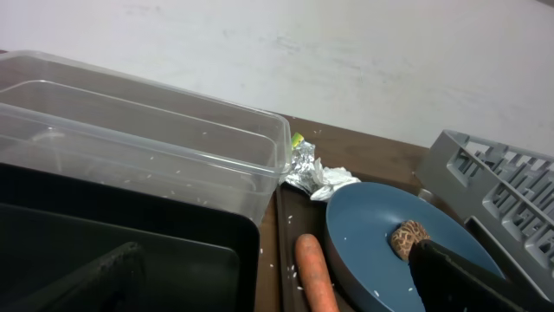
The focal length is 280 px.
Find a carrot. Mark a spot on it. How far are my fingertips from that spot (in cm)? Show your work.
Where the fingertips would meet: at (276, 255), depth ≈ 9.5 cm
Carrot: at (315, 273), depth ≈ 26.5 cm
Forward = object depth - fingertip depth = 26.5 - 9.5 = 17.0 cm
Right of the fingertips ≈ 3.5 cm
Down from the fingertips ≈ 7.7 cm
Distance = √(forward² + right² + down²) = √(17.0² + 3.5² + 7.7²) = 19.0 cm
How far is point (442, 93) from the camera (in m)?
0.632
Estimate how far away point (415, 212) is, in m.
0.378
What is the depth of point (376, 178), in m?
0.489
